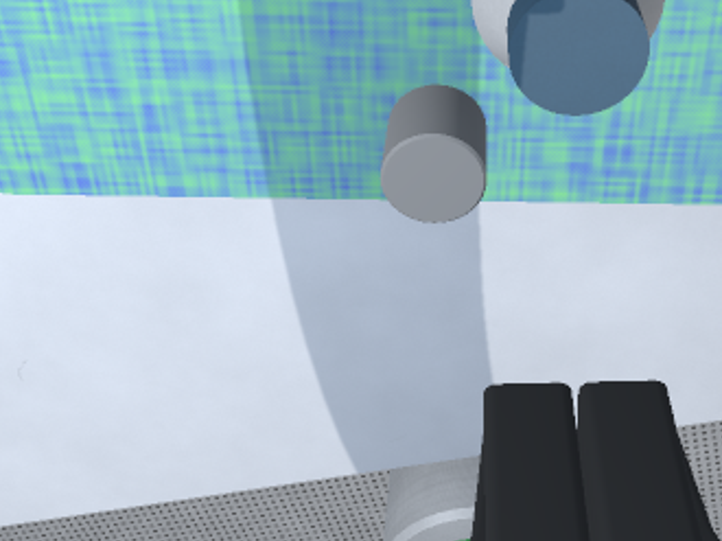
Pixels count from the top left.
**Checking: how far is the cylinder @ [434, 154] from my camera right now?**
29.6 centimetres

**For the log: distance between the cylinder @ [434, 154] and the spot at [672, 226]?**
10.5 centimetres

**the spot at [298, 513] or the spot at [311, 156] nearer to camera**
The spot at [311, 156]

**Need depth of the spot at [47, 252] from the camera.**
38.2 centimetres

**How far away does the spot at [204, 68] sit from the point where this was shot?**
32.3 centimetres

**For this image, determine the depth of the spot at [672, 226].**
34.7 centimetres

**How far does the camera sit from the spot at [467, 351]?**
39.4 centimetres

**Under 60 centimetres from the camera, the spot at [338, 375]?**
Yes

